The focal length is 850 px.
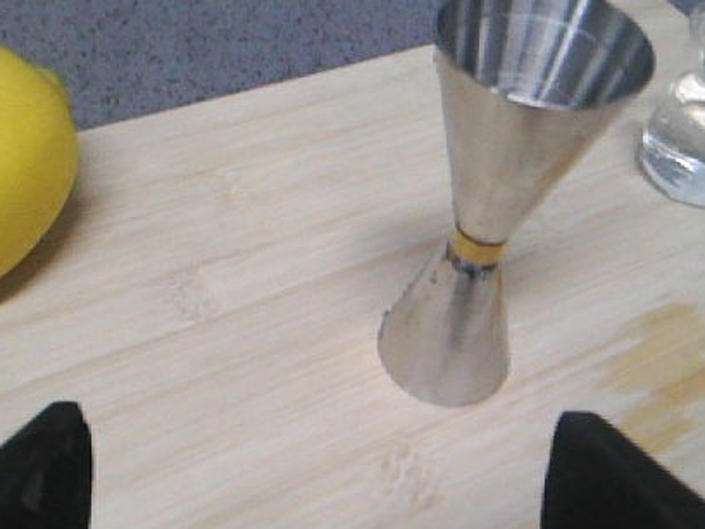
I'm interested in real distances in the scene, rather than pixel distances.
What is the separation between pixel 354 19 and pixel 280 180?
5.40 inches

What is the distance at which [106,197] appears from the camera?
0.292m

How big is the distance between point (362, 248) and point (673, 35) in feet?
0.665

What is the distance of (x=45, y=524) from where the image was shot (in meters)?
0.094

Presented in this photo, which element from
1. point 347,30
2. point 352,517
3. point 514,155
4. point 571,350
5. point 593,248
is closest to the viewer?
point 514,155

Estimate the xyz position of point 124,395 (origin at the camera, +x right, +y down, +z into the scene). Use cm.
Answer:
(-6.5, 3.7, 24.4)

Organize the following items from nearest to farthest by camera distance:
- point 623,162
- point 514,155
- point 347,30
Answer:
point 514,155, point 623,162, point 347,30

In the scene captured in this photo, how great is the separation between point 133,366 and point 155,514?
4.6 centimetres

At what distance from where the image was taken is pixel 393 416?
0.250m

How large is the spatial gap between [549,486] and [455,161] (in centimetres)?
9.6

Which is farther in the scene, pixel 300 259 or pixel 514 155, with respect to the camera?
pixel 300 259

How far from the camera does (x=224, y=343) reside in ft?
0.850

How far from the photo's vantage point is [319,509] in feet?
0.753

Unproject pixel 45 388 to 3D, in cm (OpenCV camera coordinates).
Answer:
(-8.7, 3.5, 24.2)

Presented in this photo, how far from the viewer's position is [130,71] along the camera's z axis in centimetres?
36.5

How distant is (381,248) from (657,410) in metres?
0.100

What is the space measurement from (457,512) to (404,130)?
156mm

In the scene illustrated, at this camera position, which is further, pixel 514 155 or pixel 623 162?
pixel 623 162

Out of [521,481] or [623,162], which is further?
[623,162]

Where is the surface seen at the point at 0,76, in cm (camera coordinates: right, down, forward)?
(-9.8, -5.2, 23.3)

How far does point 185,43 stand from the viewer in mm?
382

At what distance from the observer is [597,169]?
329 millimetres

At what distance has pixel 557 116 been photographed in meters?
0.169
